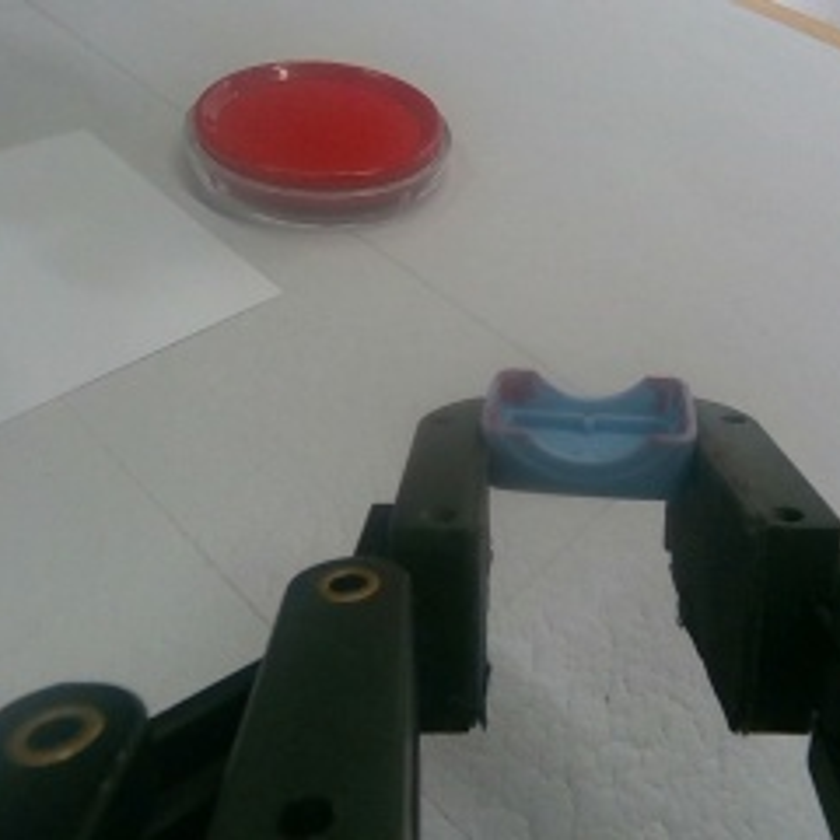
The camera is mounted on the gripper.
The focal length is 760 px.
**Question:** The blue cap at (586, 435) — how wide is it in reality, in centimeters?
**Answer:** around 1.1 cm

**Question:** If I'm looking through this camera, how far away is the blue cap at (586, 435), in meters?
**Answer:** around 0.081 m

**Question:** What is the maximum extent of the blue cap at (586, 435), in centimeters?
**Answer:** around 2.3 cm

